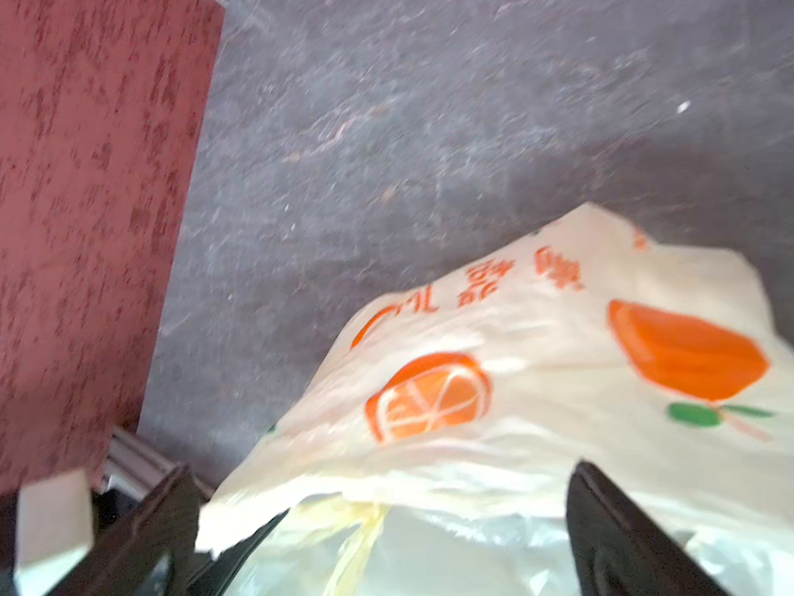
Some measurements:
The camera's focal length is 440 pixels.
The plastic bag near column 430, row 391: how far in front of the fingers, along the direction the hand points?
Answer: 89 millimetres
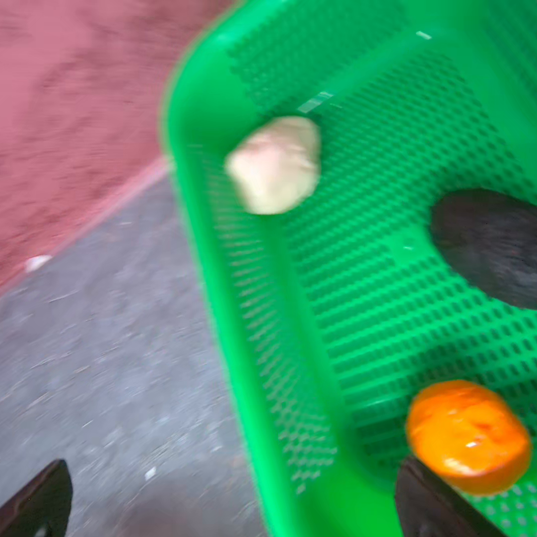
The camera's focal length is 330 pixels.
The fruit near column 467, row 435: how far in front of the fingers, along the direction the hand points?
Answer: 71 millimetres
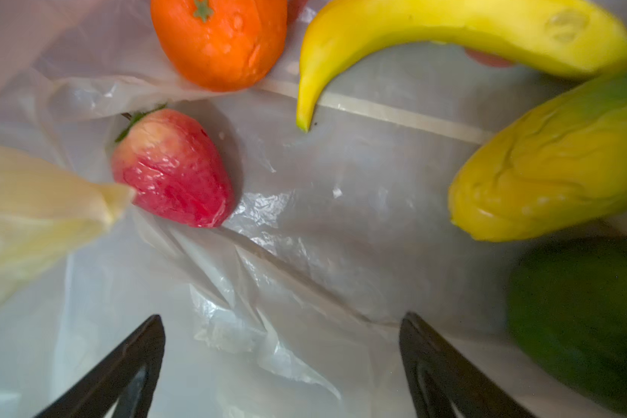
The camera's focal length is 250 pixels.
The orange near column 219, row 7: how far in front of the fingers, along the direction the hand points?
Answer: 94 millimetres
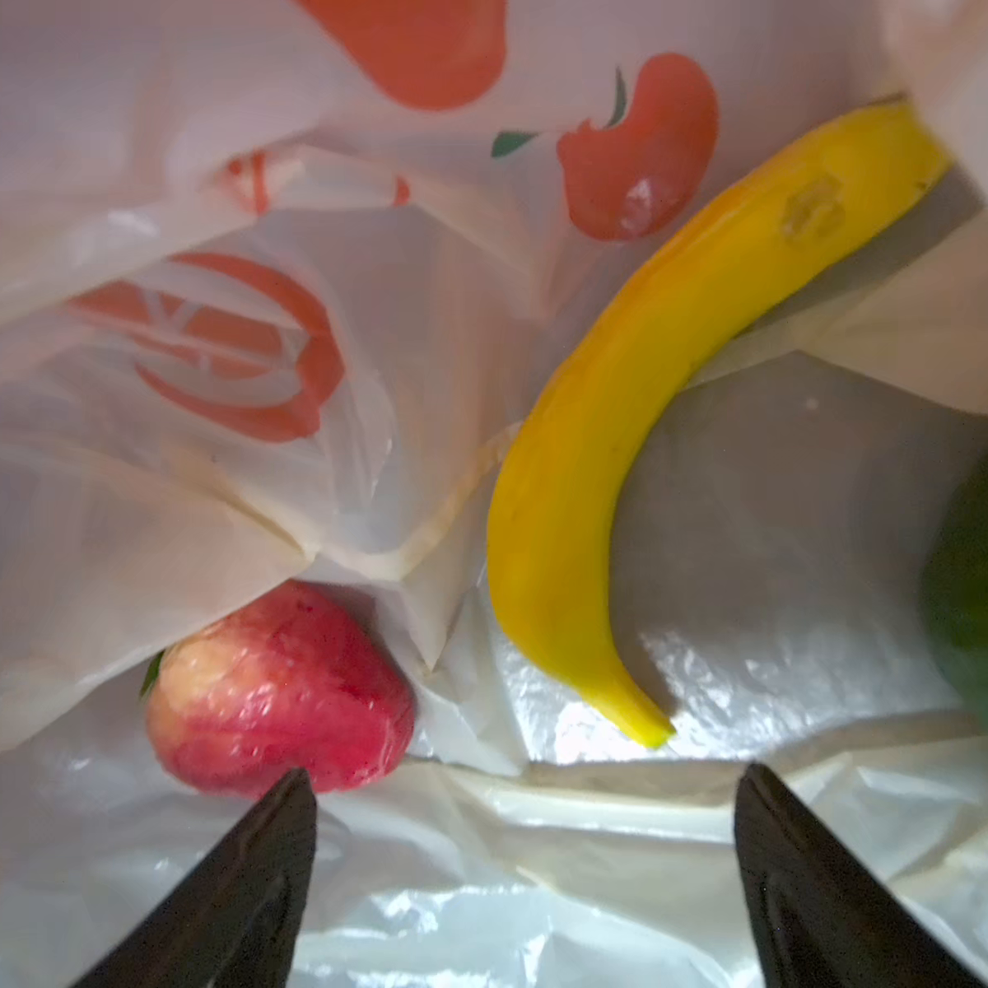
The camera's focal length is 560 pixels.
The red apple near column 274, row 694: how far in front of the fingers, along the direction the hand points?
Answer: 38 millimetres
